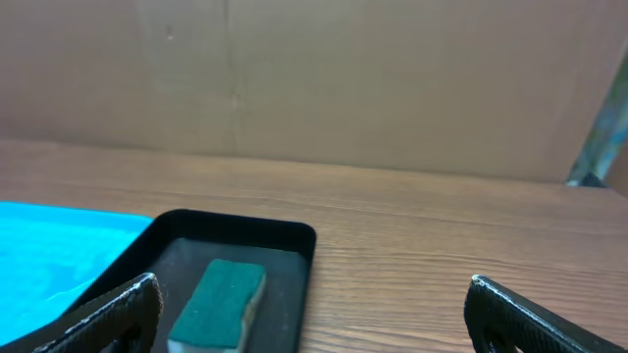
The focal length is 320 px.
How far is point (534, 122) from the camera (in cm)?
57.6
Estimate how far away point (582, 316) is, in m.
0.326
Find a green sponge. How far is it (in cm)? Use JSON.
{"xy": [210, 328], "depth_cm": 25.1}
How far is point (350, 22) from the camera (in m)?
0.519
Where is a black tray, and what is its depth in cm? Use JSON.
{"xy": [188, 238], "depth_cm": 39.0}
